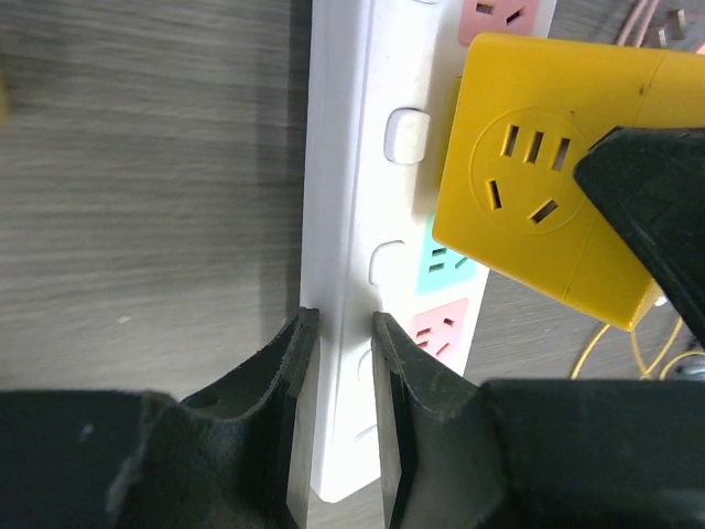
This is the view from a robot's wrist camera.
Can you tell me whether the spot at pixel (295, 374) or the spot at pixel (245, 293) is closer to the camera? the spot at pixel (295, 374)
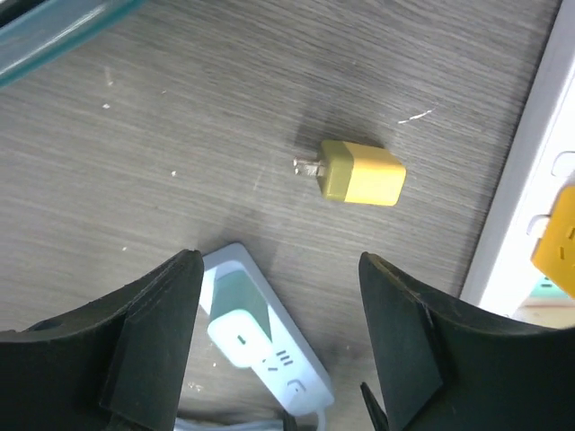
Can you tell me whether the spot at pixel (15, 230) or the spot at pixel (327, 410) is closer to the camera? the spot at pixel (15, 230)
